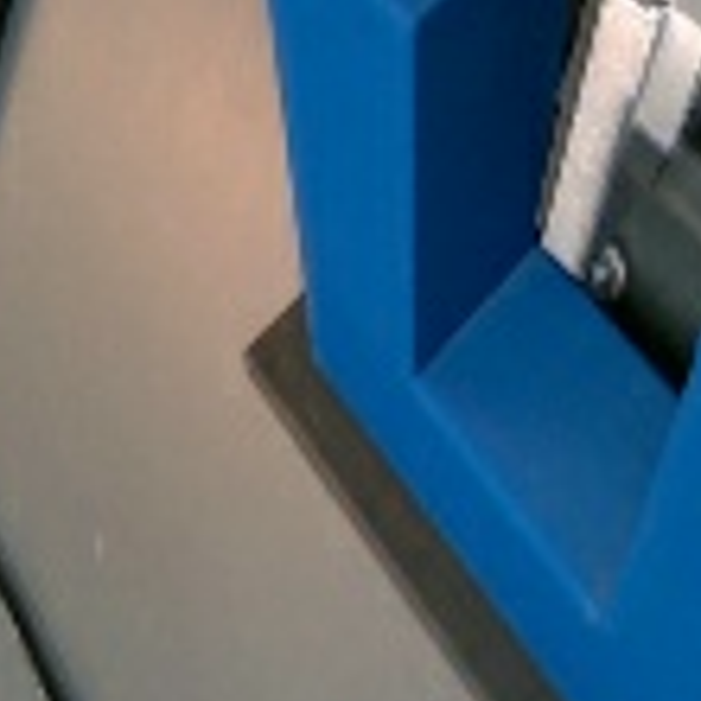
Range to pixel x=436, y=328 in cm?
16 cm, roughly.
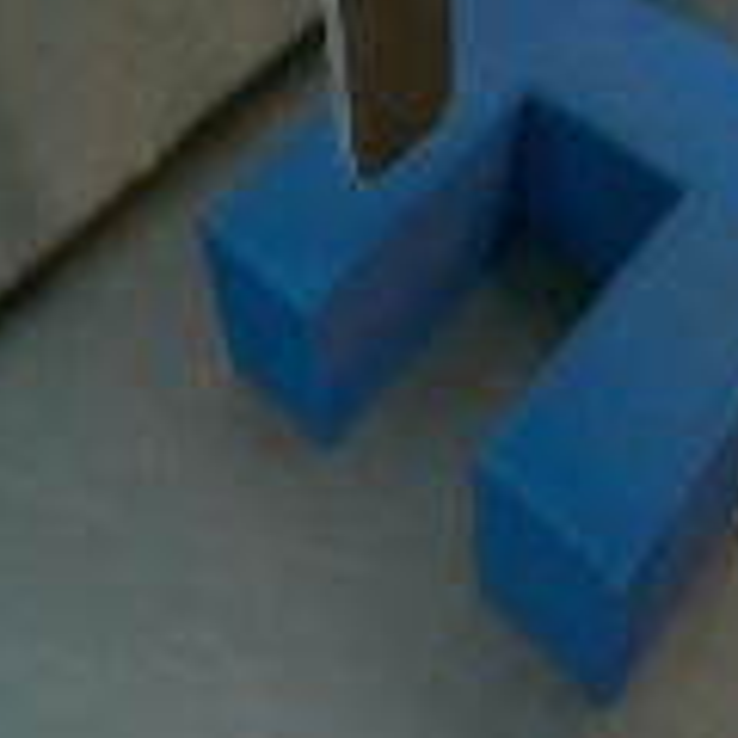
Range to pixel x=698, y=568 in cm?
17 cm, roughly.
